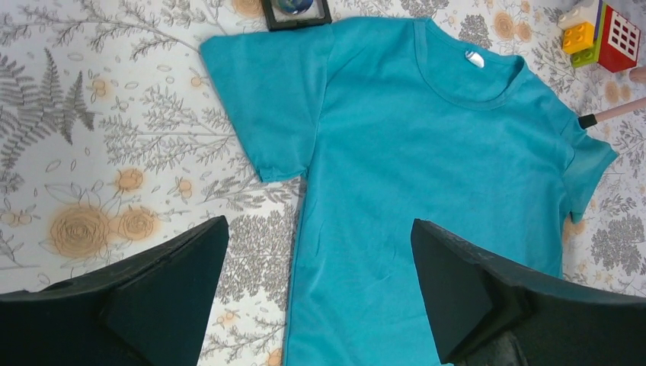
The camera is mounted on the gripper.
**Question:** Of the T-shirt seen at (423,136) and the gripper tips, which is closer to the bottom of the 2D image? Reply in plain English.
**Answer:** The gripper tips are nearer the bottom of the 2D image than the T-shirt seen at (423,136).

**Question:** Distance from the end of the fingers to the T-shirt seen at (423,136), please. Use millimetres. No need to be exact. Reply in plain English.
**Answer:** About 287mm straight-line.

